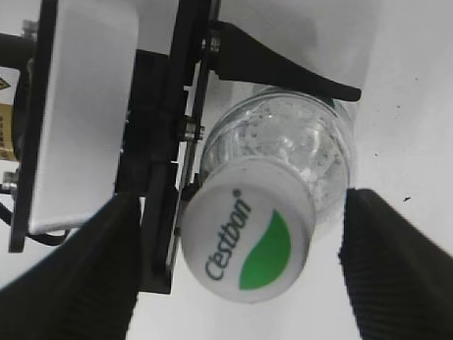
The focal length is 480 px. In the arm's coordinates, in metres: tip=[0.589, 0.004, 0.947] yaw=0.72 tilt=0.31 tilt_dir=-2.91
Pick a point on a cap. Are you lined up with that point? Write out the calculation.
Cap: at (248, 238)
Going straight down, the gripper lands at: (243, 226)
Offset right in the picture ≈ 0.003 m
Offset up in the picture ≈ 0.002 m
Picture right, in the arm's axes = (cos(yaw), sin(yaw)) = (cos(0.72), sin(0.72)) = (0.752, 0.659)
Picture up, in the arm's axes = (-sin(yaw), cos(yaw)) = (-0.659, 0.752)
Move = offset right * picture right + offset up * picture up = 0.003 * (0.752, 0.659) + 0.002 * (-0.659, 0.752) = (0.001, 0.003) m
Goal = tip + move = (0.589, 0.004) + (0.001, 0.003) = (0.590, 0.007) m
Distance to move = sqrt(0.001^2 + 0.003^2) = 0.003 m
Lined up (within 0.02 m)? 0.003 < 0.02, so yes
